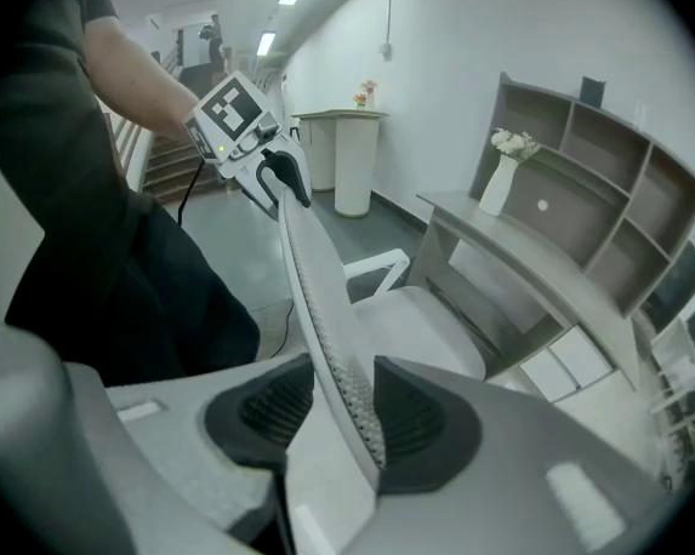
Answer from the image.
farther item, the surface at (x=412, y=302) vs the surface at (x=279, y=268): the surface at (x=279, y=268)
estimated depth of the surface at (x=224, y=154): 5.4 inches
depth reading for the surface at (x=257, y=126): 5.5 inches
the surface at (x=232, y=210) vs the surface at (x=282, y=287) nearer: the surface at (x=282, y=287)
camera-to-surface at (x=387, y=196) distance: 46.8 inches
